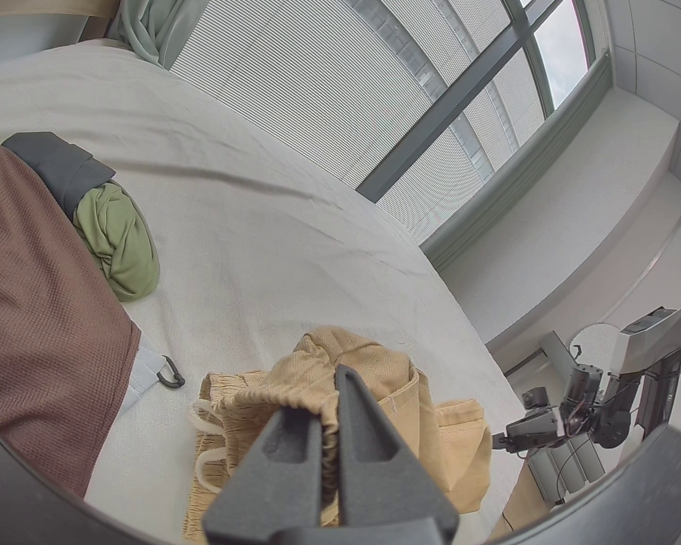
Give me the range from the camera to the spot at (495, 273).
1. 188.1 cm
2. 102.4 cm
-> 1
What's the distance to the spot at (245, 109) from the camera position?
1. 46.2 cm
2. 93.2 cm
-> 2
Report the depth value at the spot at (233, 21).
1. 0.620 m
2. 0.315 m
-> 1
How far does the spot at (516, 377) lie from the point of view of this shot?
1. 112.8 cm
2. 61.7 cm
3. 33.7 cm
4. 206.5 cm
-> 4
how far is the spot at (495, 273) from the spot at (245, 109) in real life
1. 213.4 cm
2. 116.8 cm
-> 1
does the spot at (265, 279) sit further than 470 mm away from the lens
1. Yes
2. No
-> 2
